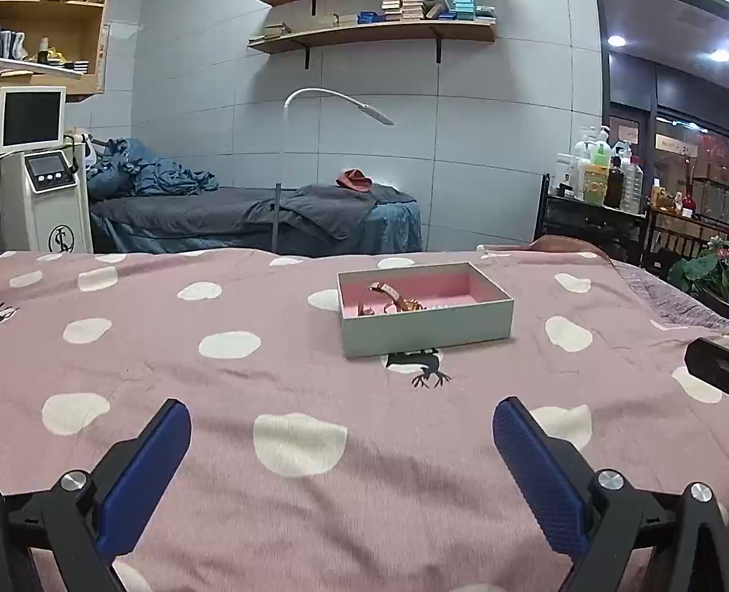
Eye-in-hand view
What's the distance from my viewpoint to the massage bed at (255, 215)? Around 1.161 m
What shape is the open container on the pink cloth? It is rectangular with low, straight sides.
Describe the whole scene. A gripper with two blue-padded fingers faces a surface covered in pink cloth, where an open box holds some small shiny items. Behind it are a bed with dark and blue bedding, a lamp, and a white machine with a screen. Shelves hang on a grey tiled wall, and bottles stand on a dark stand to the right.
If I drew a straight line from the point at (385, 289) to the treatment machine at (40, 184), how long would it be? Around 1.393 m
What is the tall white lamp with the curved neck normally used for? It is used to shine light on the area below it.
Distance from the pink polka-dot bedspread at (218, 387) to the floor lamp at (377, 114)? Around 1.205 m
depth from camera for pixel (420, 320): Around 0.406 m
